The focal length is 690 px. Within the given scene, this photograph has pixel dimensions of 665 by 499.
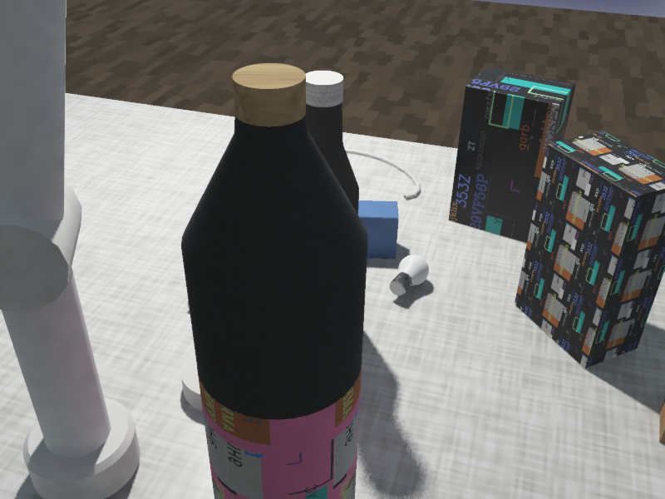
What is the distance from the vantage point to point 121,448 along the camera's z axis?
468mm

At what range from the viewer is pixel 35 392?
427 mm

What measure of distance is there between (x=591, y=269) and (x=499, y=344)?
0.109 m

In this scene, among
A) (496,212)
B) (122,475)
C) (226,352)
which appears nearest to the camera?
(226,352)

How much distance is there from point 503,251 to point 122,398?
1.350 feet

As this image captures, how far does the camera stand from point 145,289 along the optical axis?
2.190 feet

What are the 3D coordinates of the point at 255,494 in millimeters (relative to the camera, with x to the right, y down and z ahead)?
(-41, 131, 368)

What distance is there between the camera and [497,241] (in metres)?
0.747

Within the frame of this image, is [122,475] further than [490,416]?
No

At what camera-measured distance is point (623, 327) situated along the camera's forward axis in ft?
1.894

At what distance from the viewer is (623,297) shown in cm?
55.3

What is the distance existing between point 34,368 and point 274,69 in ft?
0.813

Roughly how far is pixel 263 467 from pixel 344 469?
0.170 ft

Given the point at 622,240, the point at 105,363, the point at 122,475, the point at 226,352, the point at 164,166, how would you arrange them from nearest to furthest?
the point at 226,352 → the point at 122,475 → the point at 622,240 → the point at 105,363 → the point at 164,166

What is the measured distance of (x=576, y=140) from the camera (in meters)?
0.567

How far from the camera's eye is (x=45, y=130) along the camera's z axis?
1.107 ft

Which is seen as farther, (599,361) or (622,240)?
(599,361)

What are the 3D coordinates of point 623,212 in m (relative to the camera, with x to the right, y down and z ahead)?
(0.214, -0.027, 0.504)

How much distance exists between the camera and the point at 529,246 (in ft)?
2.013

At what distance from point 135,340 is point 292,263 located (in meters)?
0.363

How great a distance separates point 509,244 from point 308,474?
451mm

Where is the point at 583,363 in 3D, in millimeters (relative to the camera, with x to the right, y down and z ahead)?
(214, 97, 584)
